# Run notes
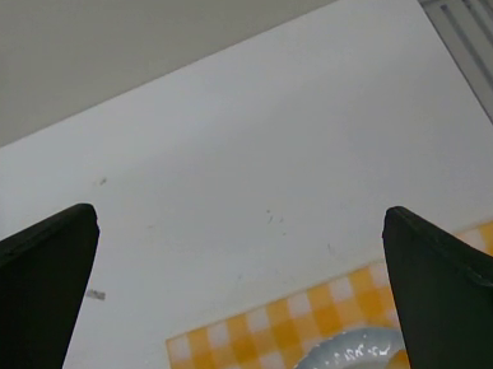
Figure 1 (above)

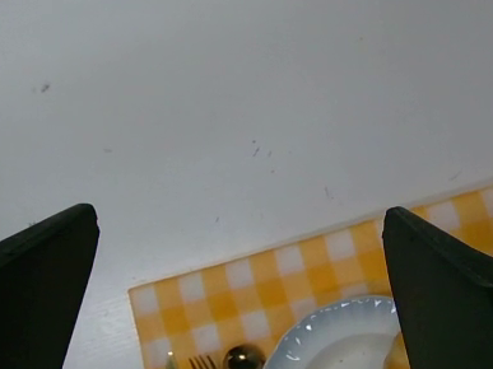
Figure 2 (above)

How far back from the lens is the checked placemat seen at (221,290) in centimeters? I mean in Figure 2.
49.2 cm

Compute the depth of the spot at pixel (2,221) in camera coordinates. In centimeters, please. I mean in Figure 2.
57.7 cm

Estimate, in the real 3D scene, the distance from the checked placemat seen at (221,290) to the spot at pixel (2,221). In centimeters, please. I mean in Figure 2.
27.5 cm

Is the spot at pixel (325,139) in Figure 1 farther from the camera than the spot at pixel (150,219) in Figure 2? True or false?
True

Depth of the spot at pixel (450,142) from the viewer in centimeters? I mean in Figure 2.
47.6 cm

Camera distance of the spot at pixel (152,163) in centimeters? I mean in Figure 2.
54.4 cm

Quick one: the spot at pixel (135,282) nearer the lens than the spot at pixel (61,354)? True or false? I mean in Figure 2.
False

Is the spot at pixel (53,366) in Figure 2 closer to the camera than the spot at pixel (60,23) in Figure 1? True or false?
True

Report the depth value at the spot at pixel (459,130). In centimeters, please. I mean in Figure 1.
59.2 cm

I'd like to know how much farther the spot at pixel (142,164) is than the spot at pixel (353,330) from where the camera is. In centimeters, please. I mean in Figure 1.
21.7 cm

